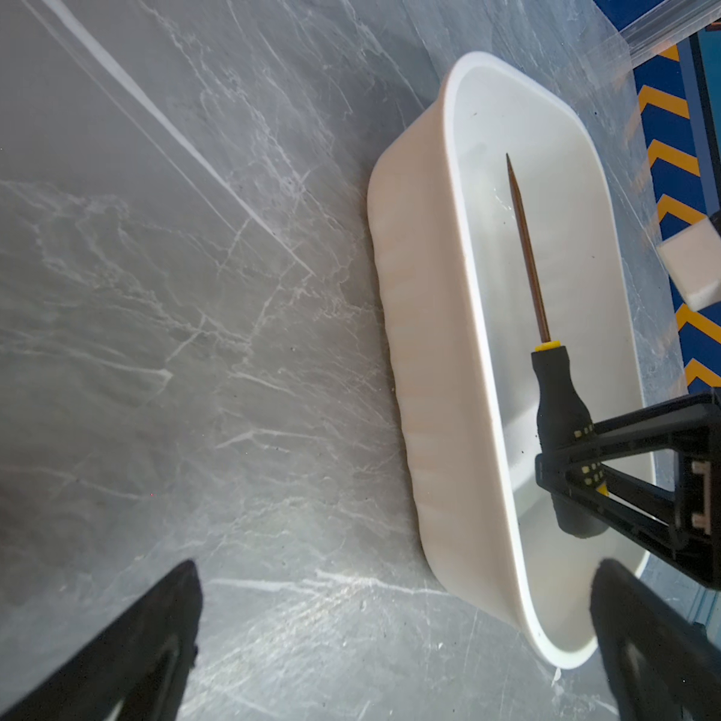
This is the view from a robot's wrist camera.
the screwdriver at (556, 386) forward distance from tips along the gripper's pointing direction	12.1 centimetres
fingertip-to-screwdriver at (556, 386) lateral offset	right: 8.2 centimetres
